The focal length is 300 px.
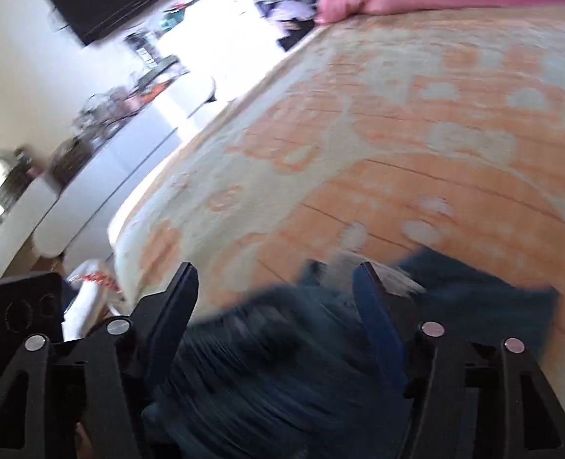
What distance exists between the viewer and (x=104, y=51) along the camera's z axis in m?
1.24

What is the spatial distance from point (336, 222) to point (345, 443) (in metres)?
0.20

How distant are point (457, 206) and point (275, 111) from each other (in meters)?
0.42

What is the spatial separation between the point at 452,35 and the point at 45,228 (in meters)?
1.58

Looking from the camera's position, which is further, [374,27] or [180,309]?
[374,27]

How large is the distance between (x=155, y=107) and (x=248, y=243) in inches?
49.01

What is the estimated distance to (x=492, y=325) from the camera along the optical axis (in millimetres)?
138

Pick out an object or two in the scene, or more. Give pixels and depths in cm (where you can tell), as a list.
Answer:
- wall-mounted television [121,5]: 116.8 cm
- blurred dark denim [273,378]
- cluttered white dresser [126,157]: 123.6 cm

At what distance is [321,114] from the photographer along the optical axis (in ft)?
1.47

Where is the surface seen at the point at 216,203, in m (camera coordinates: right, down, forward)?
(-0.100, -0.038, 0.448)

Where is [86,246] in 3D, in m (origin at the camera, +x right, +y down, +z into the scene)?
(-0.921, 0.103, 1.208)

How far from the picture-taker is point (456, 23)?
42.4 cm

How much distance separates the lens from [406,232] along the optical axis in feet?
0.80

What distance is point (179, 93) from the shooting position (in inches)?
52.42

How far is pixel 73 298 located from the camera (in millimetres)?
634

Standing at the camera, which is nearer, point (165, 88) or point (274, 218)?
point (274, 218)

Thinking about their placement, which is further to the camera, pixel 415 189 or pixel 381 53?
pixel 381 53

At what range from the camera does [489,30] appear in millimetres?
350
